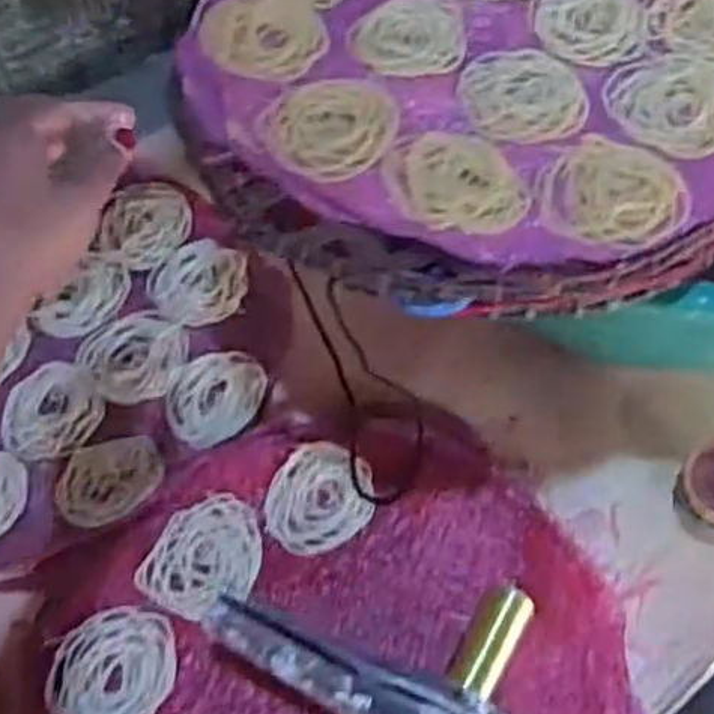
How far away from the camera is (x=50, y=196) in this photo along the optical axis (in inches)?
17.40

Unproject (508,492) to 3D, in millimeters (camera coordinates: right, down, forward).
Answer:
(111, 98, 666)

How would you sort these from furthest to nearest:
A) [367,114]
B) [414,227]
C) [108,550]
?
[108,550] → [367,114] → [414,227]

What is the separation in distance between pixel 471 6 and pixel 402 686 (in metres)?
0.419

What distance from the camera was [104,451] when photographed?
2.317ft

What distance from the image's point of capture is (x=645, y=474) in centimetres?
67.8

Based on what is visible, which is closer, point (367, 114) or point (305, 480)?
point (367, 114)

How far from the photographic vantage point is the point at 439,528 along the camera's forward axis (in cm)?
65.9

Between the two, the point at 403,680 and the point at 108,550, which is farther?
the point at 108,550

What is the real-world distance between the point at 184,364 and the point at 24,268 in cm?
32.1

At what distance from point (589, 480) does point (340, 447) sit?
0.187m

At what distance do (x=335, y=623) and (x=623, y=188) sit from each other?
344 mm

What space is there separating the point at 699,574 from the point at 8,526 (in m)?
0.492

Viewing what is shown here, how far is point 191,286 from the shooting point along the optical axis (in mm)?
780

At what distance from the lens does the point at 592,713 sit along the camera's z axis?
1.921ft

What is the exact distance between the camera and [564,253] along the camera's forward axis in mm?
474

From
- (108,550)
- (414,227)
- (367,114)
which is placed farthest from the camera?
(108,550)

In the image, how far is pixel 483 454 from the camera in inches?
26.70

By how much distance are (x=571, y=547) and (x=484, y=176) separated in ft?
0.896

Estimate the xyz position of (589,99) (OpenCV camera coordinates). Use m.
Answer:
(0.140, -0.153, 0.542)

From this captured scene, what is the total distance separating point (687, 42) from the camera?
0.563 m

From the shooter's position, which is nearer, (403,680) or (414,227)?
(414,227)

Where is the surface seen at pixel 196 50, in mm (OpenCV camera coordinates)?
(-95, -185, 571)
